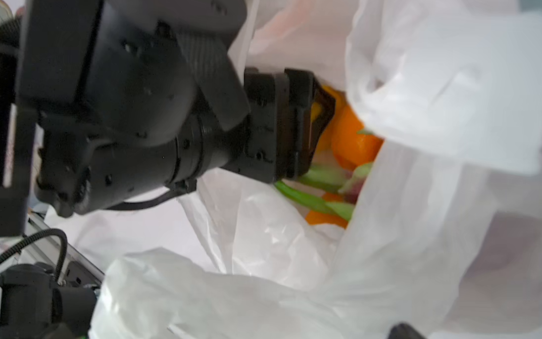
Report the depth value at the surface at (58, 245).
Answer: 534 mm.
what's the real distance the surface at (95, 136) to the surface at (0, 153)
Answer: 37 mm.
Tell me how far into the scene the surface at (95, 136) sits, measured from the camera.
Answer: 123 mm.
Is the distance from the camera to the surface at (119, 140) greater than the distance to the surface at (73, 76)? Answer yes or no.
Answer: Yes.
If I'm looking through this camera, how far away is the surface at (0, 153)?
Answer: 115 mm.
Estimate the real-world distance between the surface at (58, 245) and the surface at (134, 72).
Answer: 558 mm.
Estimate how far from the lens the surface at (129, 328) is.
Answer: 118 mm.
